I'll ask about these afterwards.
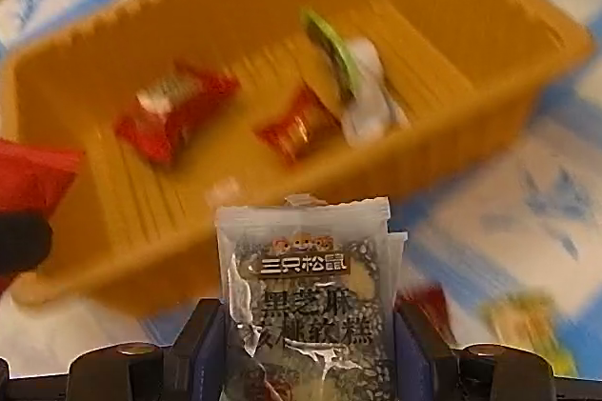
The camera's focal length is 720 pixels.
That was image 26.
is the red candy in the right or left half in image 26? left
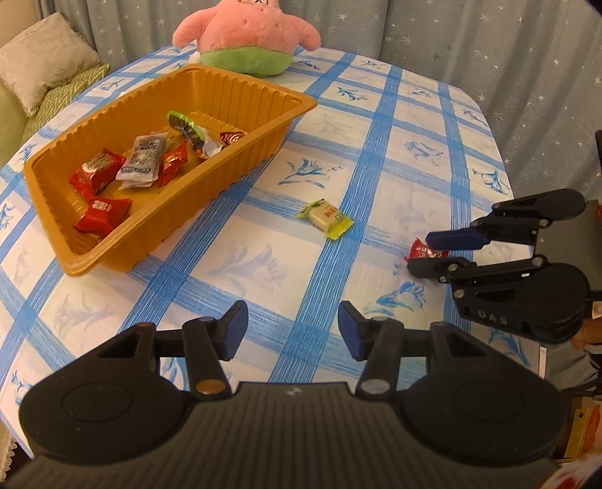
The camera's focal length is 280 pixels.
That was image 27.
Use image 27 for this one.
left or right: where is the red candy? left
